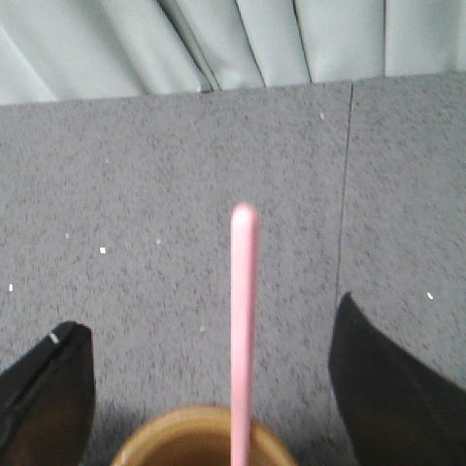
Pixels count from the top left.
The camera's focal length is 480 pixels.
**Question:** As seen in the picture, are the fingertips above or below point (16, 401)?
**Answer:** Above.

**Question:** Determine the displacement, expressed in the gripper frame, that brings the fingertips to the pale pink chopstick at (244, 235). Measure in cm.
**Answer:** Right 0.7 centimetres / up 3.2 centimetres / back 0.2 centimetres.

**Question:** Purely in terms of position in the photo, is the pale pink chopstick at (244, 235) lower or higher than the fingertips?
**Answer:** Higher.

